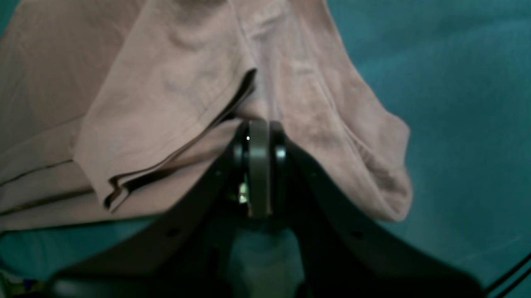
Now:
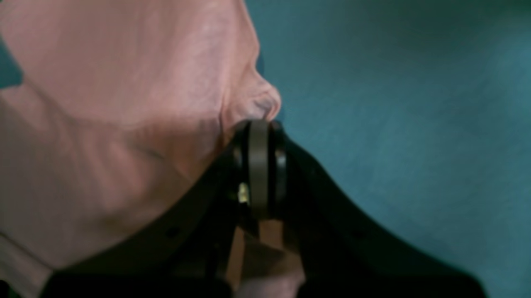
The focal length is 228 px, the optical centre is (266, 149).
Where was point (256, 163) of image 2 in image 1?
moved
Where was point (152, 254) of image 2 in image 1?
on the gripper
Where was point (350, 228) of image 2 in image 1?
on the gripper
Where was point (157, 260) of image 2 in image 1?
on the gripper
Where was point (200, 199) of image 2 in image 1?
on the gripper
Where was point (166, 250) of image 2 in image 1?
on the gripper
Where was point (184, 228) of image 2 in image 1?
on the gripper
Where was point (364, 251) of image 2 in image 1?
on the gripper
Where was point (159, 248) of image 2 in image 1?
on the gripper
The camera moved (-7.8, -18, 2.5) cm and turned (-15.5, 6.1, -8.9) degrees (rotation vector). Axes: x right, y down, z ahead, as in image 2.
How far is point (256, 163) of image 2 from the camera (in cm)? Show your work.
In image 1: it moved, so can't triangulate
Depth ≈ 9.0 cm
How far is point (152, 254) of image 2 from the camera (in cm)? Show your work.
In image 1: it moves with the camera, so can't triangulate
Depth ≈ 5.0 cm
